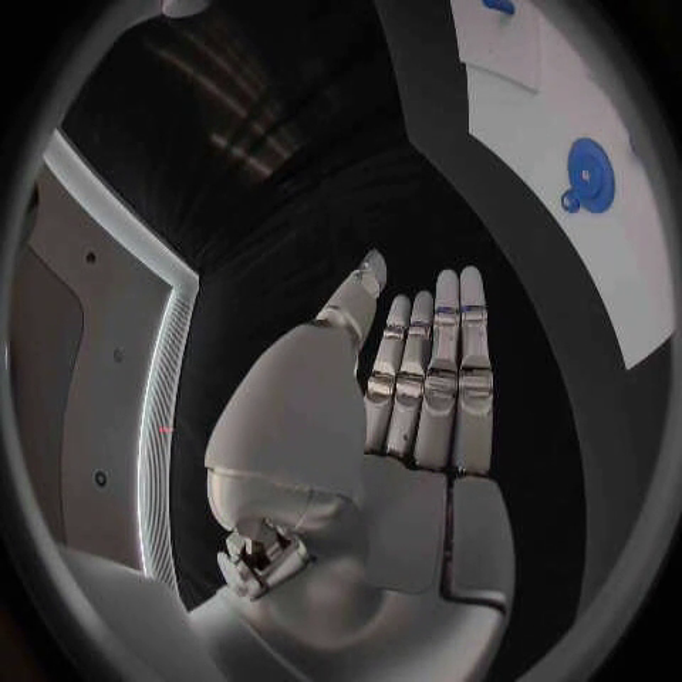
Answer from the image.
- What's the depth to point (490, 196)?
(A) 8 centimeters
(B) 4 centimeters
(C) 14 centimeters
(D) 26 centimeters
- (D) 26 centimeters
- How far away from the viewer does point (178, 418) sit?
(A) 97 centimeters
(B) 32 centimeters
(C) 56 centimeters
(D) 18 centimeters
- (A) 97 centimeters
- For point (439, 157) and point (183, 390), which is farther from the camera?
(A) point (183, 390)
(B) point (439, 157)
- (A) point (183, 390)
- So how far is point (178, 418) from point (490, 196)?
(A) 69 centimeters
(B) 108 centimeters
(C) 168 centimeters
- (C) 168 centimeters
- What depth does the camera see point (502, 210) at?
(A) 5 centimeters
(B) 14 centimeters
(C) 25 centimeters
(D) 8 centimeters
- (C) 25 centimeters
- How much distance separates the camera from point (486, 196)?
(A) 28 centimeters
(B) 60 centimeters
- (A) 28 centimeters
